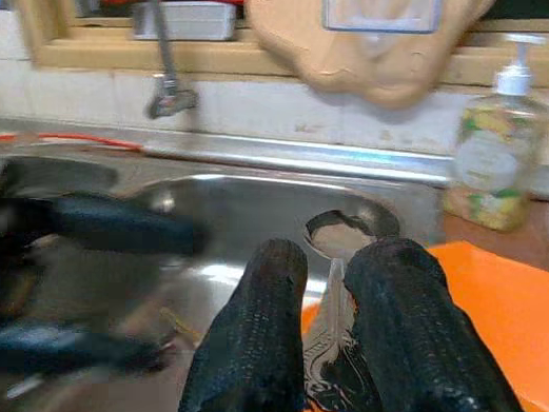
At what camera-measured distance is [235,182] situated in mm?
543

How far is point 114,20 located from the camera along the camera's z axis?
0.692 meters

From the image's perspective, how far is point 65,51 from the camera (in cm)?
67.9

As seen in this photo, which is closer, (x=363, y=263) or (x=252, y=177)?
(x=363, y=263)

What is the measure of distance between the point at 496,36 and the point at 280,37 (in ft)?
0.843

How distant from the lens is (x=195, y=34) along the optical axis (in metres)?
0.615

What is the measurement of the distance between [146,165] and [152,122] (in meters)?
0.102

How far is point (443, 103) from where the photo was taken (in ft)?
1.637

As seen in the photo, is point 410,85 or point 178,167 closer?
point 410,85

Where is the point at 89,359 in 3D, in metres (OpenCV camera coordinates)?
(-0.062, 0.052, 0.144)

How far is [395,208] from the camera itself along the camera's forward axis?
0.449 metres

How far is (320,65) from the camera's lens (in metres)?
0.521

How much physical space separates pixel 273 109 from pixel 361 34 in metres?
0.156

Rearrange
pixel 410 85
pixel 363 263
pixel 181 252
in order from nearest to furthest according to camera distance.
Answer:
pixel 363 263 → pixel 181 252 → pixel 410 85

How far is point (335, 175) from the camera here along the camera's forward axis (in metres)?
0.539

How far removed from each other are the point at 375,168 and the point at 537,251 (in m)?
0.209

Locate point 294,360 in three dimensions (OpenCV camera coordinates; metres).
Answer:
(0.003, 0.024, 0.064)
